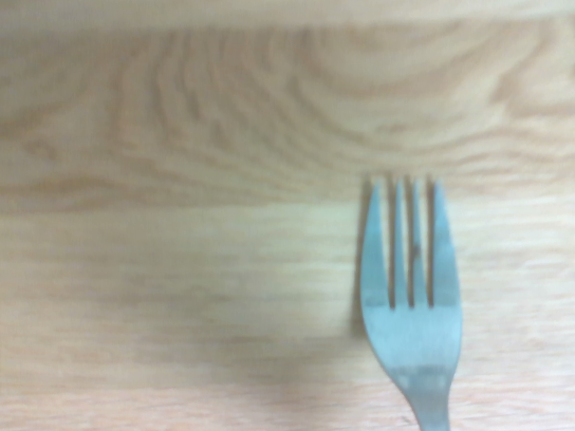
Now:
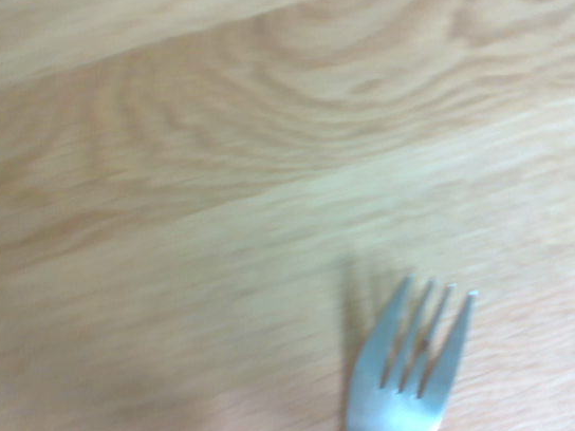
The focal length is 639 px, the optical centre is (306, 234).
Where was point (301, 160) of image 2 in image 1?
[309, 183]
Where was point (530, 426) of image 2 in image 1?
out of view
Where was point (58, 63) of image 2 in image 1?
[102, 26]
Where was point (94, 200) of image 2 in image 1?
[99, 167]
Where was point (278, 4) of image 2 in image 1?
[330, 24]
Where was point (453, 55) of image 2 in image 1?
[491, 121]
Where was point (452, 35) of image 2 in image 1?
[494, 98]
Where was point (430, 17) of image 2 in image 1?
[478, 77]
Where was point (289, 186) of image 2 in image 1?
[289, 205]
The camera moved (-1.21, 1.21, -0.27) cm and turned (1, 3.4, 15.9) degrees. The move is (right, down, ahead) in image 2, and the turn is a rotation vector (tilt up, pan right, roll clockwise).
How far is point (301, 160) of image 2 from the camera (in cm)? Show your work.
Match in image 1: (309, 183)
Lens distortion: small
With the camera's turn undone = (309, 183) rotated by (-1, -3.4, -15.9) degrees = (259, 200)
Parallax in x = 259 - 301 = -42 px
Pixels from centre = 259 - 306 = -47 px
Depth = (focal length * move right - pixels from centre * move ahead) / parallax = (639 * (-1.21) - (-47) * (-0.27)) / (-42) = (-773.19 - 12.69) / (-42) = -785.88 / (-42) = 18.7 cm
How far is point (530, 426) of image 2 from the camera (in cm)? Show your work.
Match in image 1: out of view, so can't triangulate
Depth by eye ~ 18.6 cm
